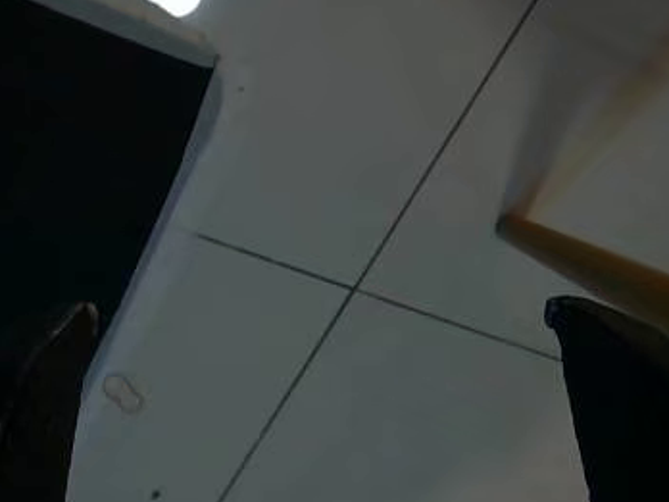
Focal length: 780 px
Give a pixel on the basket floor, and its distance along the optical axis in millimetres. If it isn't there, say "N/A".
N/A
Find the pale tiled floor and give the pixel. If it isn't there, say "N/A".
(414, 149)
